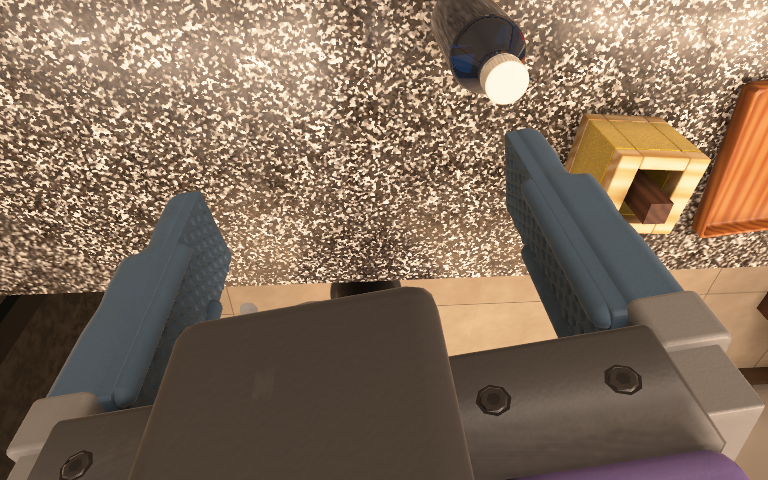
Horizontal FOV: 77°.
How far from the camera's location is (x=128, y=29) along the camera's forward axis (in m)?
0.490

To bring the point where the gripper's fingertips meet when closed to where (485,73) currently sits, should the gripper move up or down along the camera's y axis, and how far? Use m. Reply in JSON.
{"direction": "up", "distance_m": 0.112}

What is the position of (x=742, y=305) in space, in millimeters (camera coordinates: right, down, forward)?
(1589, 290, 2149)

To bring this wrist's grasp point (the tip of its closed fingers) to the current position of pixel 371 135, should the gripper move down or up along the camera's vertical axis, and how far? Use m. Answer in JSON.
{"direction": "up", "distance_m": 0.112}

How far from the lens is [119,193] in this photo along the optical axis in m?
0.608

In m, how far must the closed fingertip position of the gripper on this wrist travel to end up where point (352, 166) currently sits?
0.457

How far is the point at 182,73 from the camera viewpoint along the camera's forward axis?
52.1 centimetres

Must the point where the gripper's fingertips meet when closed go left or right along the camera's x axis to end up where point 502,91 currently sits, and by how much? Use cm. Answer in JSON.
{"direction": "right", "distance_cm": 9.8}

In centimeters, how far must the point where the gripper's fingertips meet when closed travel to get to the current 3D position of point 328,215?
49.8

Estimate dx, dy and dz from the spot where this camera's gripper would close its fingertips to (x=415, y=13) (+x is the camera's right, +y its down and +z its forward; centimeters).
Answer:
(4.1, -21.9, 34.1)

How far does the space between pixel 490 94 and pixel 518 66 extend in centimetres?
2.8

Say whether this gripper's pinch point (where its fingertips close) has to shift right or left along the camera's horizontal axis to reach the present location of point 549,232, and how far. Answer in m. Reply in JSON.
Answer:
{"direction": "right", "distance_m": 0.046}

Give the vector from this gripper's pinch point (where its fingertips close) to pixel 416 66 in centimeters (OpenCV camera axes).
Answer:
(4.4, -17.7, 37.5)

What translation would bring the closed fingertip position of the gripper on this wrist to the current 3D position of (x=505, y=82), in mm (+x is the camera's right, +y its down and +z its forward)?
(100, -105, 207)

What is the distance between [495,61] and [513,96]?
30 mm

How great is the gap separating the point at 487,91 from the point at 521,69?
0.028 m

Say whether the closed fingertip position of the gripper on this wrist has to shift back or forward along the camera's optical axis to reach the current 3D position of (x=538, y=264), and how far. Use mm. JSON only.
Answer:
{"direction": "back", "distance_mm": 26}

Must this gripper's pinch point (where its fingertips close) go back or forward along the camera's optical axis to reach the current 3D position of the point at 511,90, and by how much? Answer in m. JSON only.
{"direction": "forward", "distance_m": 0.211}

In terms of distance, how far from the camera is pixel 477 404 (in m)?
0.067

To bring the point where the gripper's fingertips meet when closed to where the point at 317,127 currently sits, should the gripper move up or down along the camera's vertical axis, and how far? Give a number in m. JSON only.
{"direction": "up", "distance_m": 0.119}
